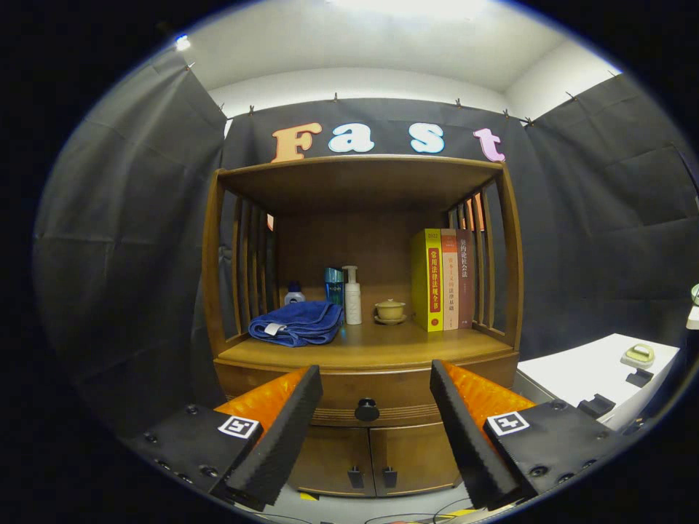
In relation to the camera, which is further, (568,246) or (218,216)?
(568,246)

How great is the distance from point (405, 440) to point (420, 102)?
6.064 ft

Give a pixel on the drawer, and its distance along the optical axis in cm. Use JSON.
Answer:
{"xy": [371, 393], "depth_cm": 33.8}

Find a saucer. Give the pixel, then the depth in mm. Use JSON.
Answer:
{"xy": [390, 322], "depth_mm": 634}

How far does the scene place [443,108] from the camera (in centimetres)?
114.0

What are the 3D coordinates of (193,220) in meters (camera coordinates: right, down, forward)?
(-0.753, -0.230, 0.950)

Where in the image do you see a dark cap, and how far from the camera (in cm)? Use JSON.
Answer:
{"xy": [294, 293], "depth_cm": 69.8}

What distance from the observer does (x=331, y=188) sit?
53.4 centimetres

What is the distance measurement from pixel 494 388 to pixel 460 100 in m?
1.894

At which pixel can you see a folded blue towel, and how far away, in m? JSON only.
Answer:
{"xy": [298, 323], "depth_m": 0.486}

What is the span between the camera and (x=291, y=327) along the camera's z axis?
47.7 centimetres

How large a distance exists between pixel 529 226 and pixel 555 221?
22.0cm

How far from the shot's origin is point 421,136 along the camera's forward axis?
112.9 cm

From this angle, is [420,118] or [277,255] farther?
[420,118]

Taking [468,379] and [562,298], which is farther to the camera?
[562,298]

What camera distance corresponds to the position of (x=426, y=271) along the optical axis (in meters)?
0.552

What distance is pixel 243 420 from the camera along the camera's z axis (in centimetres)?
6.5

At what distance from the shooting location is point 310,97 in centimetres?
129.4

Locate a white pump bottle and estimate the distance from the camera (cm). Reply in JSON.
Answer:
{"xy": [352, 295], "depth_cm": 67.6}

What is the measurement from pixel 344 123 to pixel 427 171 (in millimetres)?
1112

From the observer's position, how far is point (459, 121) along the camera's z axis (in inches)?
43.54

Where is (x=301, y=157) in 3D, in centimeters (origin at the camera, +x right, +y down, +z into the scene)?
(-28.7, -67.3, 121.1)
